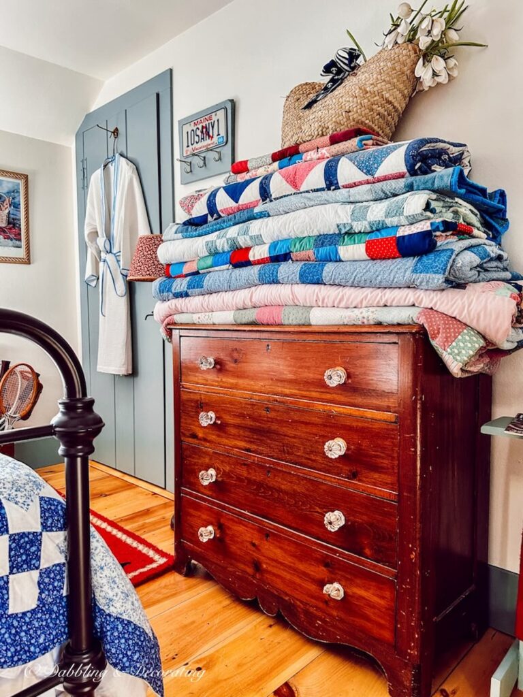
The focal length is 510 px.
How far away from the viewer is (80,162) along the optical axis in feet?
11.0

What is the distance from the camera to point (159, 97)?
2.71m

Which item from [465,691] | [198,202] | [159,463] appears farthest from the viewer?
[159,463]

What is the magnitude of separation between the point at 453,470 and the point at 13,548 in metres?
1.08

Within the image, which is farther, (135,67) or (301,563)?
(135,67)

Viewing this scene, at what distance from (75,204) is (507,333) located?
313 centimetres

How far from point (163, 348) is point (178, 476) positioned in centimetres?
103

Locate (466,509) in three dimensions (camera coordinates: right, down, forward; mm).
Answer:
(589, 462, 1456)

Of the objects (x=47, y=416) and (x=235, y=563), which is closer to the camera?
(x=235, y=563)

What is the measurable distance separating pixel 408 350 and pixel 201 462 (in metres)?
0.92

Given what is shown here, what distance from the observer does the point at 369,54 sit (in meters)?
1.82

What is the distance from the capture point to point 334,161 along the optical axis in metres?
1.44

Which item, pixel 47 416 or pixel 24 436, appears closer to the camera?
pixel 24 436

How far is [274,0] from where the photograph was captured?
7.02ft

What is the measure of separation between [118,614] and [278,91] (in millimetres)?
2041

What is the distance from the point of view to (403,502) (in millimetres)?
1249

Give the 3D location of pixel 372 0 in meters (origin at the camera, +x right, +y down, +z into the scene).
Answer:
(0.39, -1.23, 1.80)

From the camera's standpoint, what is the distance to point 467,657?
57.0 inches

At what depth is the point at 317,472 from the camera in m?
1.44

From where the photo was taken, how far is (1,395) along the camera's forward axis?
2660 mm

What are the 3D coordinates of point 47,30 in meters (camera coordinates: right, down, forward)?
(-1.08, -1.60, 2.56)

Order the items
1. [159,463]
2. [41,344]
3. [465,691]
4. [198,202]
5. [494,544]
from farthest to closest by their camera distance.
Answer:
[159,463] → [198,202] → [494,544] → [465,691] → [41,344]

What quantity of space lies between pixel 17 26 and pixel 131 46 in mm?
551
